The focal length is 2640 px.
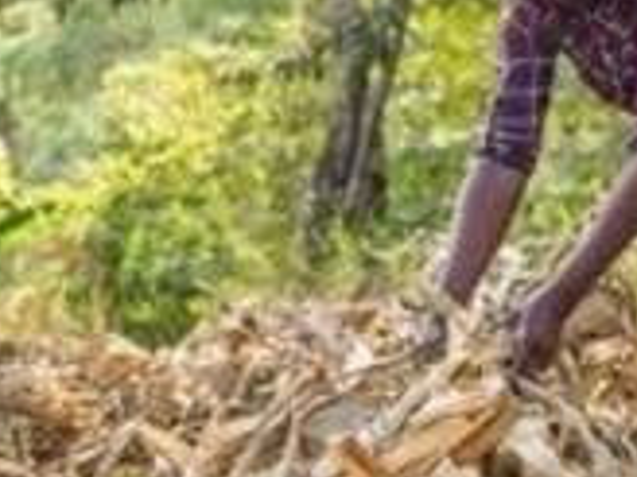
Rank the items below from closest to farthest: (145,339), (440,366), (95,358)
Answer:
1. (440,366)
2. (95,358)
3. (145,339)

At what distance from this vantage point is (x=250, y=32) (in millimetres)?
13748

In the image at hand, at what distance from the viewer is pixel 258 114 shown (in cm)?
1294

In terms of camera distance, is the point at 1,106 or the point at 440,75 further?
the point at 1,106

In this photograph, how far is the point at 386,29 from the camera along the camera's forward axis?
11.5 meters

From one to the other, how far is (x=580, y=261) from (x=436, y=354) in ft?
1.58

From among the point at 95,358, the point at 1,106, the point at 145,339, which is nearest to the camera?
the point at 95,358

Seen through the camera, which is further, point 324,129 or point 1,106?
point 1,106

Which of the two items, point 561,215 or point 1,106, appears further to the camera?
point 1,106

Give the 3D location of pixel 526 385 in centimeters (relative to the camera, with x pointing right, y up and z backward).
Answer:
(32, -23, -417)

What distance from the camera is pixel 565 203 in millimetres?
12310

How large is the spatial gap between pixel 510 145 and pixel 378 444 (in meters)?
0.77

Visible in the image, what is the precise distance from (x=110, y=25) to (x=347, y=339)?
56.2 feet

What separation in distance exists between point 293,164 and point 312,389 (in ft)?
26.5

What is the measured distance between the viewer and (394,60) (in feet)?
38.0

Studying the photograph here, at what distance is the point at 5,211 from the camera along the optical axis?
53.3ft

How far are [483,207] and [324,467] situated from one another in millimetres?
670

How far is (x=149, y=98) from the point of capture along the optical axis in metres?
14.2

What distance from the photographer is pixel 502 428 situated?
3.89 m

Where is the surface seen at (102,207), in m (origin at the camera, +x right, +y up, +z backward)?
(-1.05, 0.15, -12.86)

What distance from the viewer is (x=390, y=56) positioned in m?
11.5

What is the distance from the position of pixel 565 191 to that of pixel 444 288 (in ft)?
27.6

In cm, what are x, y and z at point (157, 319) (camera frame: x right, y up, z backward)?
(-73, -37, -1196)
